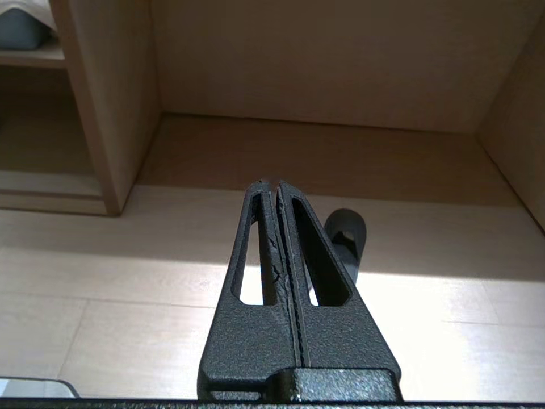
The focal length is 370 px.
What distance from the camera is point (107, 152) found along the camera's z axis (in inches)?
32.28

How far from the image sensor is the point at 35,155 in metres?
0.987

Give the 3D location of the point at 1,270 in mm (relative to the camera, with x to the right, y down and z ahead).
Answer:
(-634, 155, 804)

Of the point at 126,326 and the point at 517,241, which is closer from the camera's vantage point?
the point at 126,326

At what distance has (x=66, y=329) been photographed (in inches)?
28.58

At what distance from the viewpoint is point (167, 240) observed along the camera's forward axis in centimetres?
91.7

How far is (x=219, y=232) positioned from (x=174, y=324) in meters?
0.272

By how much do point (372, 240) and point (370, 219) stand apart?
77mm

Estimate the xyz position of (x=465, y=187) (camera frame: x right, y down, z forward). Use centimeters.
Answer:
(59.7, -5.4, 118.0)

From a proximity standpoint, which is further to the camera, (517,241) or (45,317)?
(517,241)

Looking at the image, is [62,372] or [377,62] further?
[377,62]

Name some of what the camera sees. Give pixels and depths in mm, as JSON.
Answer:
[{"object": "pale floor", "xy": [51, 284], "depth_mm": 793}]

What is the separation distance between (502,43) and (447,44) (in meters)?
0.163

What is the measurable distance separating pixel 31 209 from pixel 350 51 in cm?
105.3

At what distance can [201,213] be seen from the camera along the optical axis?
0.995 metres

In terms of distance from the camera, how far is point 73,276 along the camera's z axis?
0.813m

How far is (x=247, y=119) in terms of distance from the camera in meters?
1.341

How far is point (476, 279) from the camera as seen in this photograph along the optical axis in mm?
927
